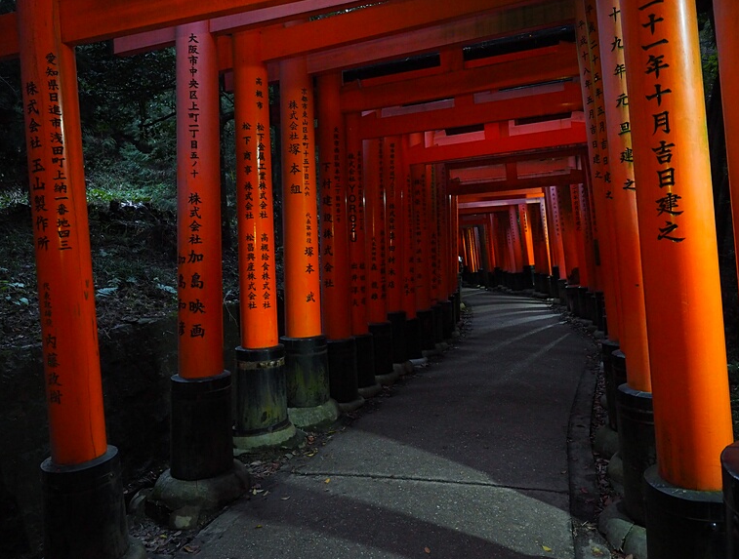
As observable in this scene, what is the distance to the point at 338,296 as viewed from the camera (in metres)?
6.54

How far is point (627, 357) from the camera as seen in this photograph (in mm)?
3392

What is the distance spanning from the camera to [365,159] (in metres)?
8.27

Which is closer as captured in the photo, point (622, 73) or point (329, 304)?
point (622, 73)

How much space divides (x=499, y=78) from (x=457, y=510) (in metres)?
4.78

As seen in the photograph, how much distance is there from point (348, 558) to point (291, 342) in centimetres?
301

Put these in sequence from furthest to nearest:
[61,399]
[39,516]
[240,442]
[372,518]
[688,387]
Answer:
1. [240,442]
2. [39,516]
3. [372,518]
4. [61,399]
5. [688,387]

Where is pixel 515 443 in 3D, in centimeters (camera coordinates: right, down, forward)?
(138, 155, 494)

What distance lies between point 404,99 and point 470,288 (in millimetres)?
25916

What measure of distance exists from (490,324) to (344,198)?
27.0 ft

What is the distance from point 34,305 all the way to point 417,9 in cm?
479

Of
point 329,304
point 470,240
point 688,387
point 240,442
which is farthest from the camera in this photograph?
point 470,240

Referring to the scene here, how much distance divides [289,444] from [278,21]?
394cm

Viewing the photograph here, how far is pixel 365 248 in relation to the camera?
7.77 m

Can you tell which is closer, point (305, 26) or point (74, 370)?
point (74, 370)

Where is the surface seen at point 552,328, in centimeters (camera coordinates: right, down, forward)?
(433, 116, 1236)

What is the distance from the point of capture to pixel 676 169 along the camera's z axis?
224 centimetres

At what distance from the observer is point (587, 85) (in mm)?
4486

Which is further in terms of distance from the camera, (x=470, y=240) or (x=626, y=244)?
(x=470, y=240)

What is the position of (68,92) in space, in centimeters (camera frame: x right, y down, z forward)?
(-182, -113, 312)

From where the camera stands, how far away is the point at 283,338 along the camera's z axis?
599cm

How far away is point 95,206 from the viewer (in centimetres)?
872

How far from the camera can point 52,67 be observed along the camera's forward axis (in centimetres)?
304
